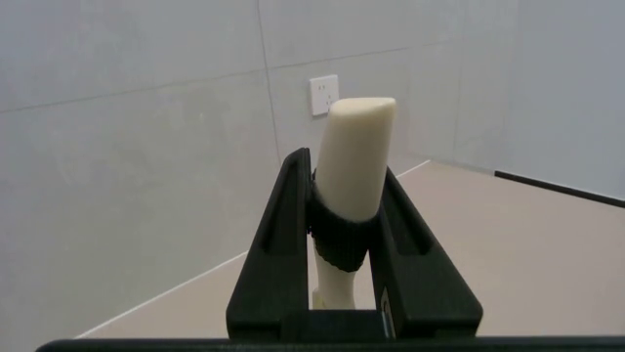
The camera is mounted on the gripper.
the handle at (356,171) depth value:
8.6 cm
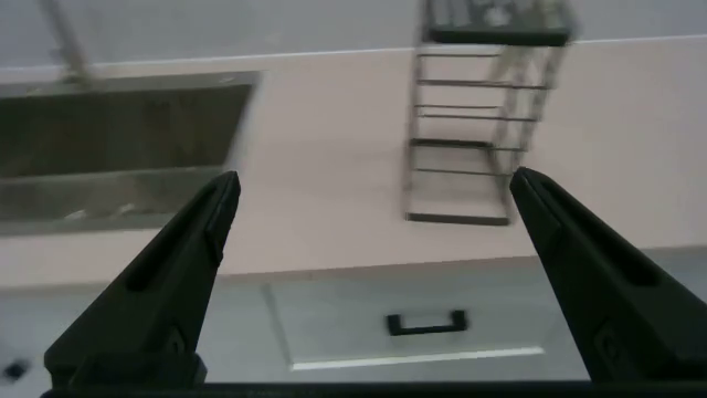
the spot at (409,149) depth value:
50.1 cm
